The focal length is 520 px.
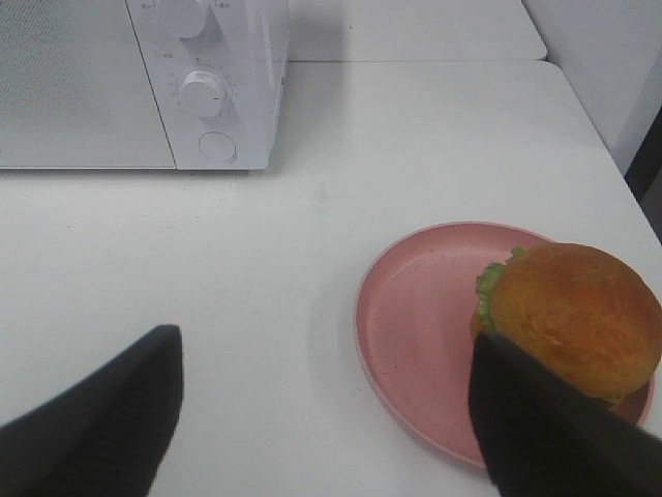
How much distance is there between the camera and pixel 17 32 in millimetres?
410

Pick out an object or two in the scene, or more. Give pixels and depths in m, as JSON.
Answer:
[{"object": "round pink plate", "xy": [415, 332], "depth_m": 0.397}, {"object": "burger", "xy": [575, 315], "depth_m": 0.283}]

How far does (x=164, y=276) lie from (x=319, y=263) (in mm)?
134

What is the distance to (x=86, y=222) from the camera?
0.50 metres

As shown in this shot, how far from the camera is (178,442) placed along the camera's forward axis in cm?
35.6

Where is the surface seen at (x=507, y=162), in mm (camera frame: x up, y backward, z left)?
(70, -541, -183)

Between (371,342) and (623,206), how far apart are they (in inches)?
11.31

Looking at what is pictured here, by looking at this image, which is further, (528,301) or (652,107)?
(652,107)

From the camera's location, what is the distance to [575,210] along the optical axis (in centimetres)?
49.2

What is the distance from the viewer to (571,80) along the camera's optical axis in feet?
2.08

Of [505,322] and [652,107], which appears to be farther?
[652,107]

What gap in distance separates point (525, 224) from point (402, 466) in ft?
0.83

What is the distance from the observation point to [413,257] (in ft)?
1.44

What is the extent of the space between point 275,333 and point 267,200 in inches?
5.97

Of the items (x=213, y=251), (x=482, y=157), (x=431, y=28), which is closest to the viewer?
(x=213, y=251)

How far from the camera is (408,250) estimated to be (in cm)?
43.9

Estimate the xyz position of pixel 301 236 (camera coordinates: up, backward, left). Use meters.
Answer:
(-0.007, -0.477, 0.027)

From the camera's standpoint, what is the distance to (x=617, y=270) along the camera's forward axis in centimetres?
29.9
